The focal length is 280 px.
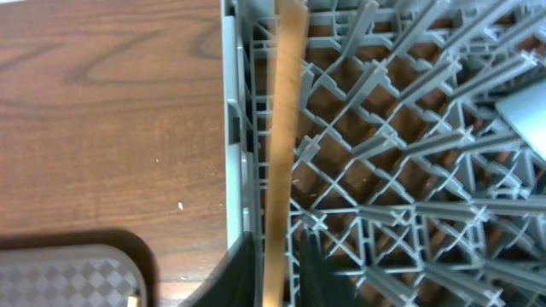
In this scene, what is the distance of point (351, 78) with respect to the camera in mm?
286

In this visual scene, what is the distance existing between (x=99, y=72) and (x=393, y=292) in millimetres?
348

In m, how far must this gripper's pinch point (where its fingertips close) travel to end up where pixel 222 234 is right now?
0.191

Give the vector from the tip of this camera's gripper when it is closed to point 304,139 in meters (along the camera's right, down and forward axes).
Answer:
(0.025, -0.044, 0.102)

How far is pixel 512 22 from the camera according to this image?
28.3 cm

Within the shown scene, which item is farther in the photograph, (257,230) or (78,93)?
(78,93)

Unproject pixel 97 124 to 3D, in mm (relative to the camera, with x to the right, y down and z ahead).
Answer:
(-186, -30, 295)

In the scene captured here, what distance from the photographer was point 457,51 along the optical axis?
275 mm

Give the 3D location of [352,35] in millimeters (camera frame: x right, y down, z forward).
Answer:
(73, -103, 243)

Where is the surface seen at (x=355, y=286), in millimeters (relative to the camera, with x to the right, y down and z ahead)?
(76, 119, 245)

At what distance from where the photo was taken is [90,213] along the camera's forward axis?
11.04 inches

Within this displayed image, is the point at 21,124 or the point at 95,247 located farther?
the point at 21,124

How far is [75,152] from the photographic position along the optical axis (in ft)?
0.954

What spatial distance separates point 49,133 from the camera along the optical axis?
29.5cm

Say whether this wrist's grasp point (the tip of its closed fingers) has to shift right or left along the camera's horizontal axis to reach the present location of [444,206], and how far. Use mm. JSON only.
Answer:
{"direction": "right", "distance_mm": 133}

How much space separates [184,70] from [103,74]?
0.298 feet

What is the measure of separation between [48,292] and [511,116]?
434 mm

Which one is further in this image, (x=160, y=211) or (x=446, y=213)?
(x=160, y=211)

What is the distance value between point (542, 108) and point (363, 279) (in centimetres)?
18.9

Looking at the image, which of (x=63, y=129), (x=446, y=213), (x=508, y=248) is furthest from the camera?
(x=63, y=129)

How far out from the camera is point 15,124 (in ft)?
0.974

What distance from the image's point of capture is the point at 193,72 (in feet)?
0.990

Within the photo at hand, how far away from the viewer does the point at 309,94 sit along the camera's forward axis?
26.0 cm

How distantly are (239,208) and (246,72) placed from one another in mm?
149

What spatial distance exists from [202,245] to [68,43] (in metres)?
0.271

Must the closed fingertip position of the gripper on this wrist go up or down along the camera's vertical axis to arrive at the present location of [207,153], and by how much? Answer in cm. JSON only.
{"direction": "up", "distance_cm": 3.3}

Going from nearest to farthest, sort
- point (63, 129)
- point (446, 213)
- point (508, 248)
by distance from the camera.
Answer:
point (446, 213) → point (508, 248) → point (63, 129)
